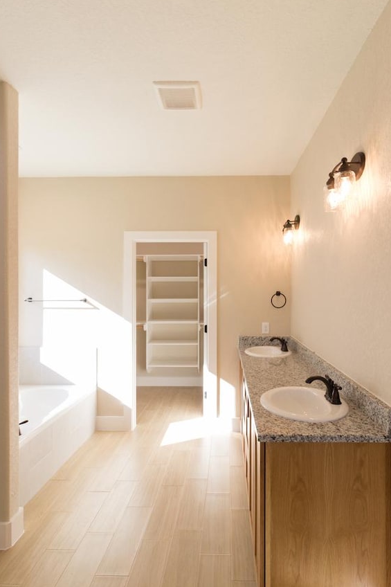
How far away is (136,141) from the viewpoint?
3174mm

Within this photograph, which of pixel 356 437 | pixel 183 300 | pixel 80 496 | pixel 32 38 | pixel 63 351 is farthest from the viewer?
pixel 183 300

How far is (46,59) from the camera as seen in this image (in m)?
2.07

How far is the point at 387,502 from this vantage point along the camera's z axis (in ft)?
5.21

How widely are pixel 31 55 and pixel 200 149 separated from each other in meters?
1.62

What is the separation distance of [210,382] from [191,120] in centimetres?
259

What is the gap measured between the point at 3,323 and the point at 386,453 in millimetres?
2076

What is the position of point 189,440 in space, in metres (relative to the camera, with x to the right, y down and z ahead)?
(-0.06, 1.44, 3.77)

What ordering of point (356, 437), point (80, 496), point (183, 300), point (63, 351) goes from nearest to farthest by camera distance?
point (356, 437), point (80, 496), point (63, 351), point (183, 300)

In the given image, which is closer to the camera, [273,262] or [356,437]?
[356,437]

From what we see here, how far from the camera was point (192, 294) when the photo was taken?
19.6 ft

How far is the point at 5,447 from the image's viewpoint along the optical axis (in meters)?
2.22

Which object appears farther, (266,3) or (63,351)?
(63,351)

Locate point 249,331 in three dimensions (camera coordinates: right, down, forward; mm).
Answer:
(575, 403, 4112)

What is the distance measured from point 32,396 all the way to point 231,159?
3.02m

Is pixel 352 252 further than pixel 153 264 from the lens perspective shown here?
No

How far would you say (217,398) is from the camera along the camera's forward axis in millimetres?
4144

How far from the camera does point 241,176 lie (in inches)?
161

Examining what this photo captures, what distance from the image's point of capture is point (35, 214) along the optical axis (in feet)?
13.5

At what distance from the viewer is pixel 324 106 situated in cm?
258

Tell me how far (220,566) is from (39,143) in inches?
129

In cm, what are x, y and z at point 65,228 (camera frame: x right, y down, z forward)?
(-140, -70, 411)

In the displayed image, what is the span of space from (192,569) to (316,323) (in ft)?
5.91
